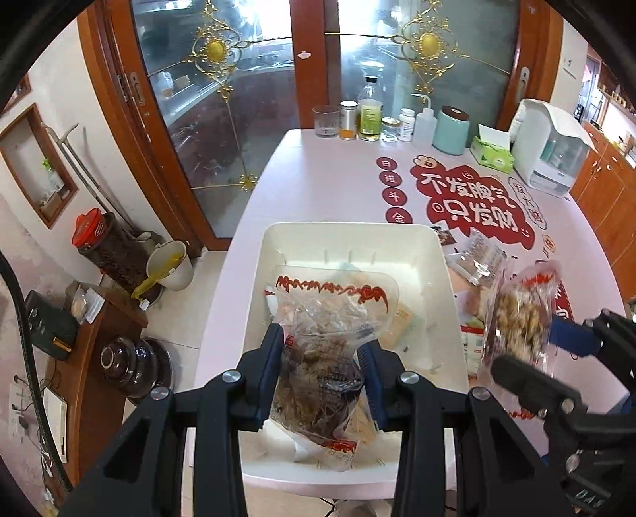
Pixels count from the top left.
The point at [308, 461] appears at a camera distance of 22 cm.
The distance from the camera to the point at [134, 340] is 85 cm.
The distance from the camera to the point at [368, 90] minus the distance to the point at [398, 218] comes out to 7 cm.
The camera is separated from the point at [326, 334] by 11 cm.
